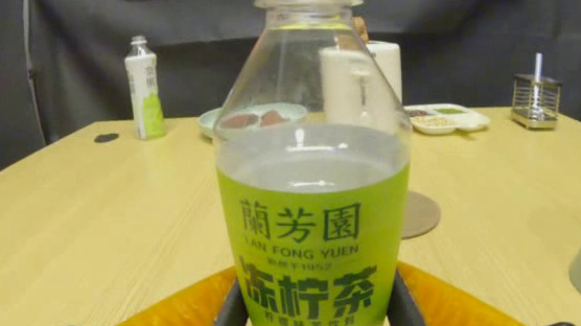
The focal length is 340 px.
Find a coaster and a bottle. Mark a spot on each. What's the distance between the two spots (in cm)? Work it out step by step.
Coaster: pixel (419, 210), depth ~ 30.3 cm
Bottle: pixel (312, 130), depth ~ 9.0 cm
Gap across the image ~ 12.8 cm
Depth gap = 30.3 - 9.0 = 21.3 cm
Distance = sqrt(gap across the image**2 + depth gap**2) = sqrt(12.8**2 + 21.3**2) = 24.9 cm
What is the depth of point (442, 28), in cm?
71.7
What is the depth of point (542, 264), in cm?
19.9
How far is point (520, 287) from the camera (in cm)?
17.8
